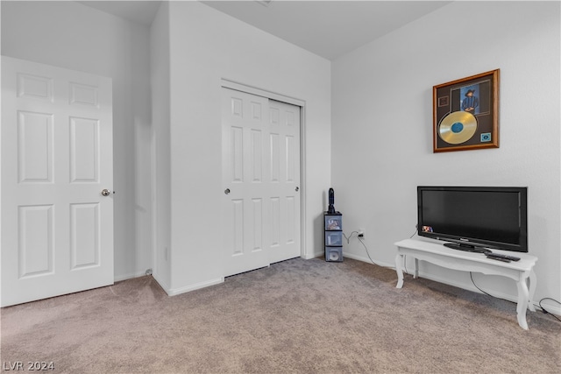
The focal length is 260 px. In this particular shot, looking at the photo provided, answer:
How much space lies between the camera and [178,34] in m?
2.34

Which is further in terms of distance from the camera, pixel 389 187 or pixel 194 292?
pixel 389 187

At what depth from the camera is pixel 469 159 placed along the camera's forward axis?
2389 millimetres

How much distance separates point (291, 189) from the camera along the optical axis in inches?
133

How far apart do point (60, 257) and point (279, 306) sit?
6.40 feet

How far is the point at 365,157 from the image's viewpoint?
3.25 m

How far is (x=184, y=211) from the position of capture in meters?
2.37

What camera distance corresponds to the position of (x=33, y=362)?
143 cm

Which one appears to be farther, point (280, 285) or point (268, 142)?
point (268, 142)

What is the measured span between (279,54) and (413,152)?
1934 mm

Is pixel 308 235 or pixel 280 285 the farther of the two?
pixel 308 235

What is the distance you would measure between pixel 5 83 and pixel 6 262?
1409 mm

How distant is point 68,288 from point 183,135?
1697mm

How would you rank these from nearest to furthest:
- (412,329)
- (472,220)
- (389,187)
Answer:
(412,329)
(472,220)
(389,187)

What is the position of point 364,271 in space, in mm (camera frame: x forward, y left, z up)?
(2885, -935, -949)

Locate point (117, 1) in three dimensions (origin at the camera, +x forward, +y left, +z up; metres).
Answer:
(2.40, 1.52, 1.73)

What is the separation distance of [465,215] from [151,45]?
3524 mm

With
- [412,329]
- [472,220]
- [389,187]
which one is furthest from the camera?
[389,187]

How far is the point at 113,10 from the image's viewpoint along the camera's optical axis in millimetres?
2523

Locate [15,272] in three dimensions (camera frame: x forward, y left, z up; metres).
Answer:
(2.07, 2.13, -0.69)

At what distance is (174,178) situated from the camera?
2.32 m

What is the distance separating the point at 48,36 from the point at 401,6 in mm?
3319

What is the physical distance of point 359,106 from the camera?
3.30m
